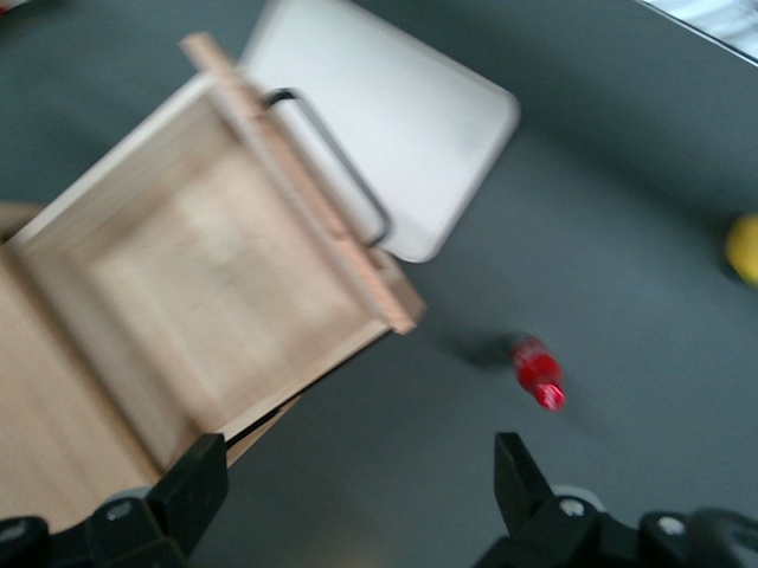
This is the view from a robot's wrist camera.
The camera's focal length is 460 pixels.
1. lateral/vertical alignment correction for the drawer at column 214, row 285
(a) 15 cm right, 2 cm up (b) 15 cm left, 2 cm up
(b) 15 cm left, 2 cm up
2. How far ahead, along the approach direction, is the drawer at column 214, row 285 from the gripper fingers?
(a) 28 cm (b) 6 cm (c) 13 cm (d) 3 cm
(a) 28 cm
